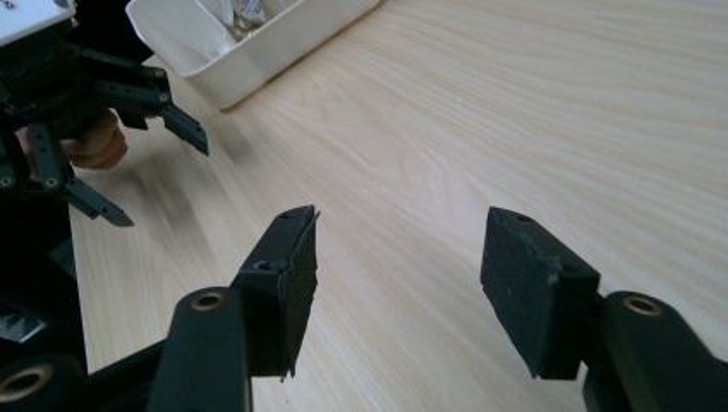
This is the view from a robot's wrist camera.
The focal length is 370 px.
- What is the depth value of point <406, 205>, in centimetres? Answer in a sentence.
- From the viewpoint of this photo, point <406, 205> is 23.0 centimetres away.
- Could you work out the distance between point <126, 170> and the bin located at <258, 47>, in centimetres? Answer in a sentence.
- The vector from point <126, 170> to the bin located at <258, 47> has a length of 18.6 centimetres.
- From point <667, 60>, how far is point <466, 81>, in centimetres? Answer in a sentence.
- The straight-line distance between point <667, 60> and point <466, 81> is 11.8 centimetres.
